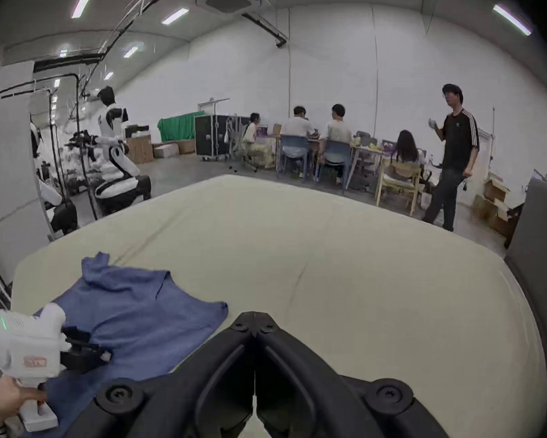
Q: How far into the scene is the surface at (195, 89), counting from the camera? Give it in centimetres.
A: Roughly 667.9 cm
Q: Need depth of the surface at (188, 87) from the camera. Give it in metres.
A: Roughly 6.739 m
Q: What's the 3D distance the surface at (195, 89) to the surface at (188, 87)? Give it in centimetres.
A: Roughly 41.5 cm
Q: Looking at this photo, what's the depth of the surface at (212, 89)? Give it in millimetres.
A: Roughly 6394 mm
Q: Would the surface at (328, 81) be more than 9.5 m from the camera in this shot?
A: No
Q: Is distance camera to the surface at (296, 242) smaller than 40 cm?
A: No
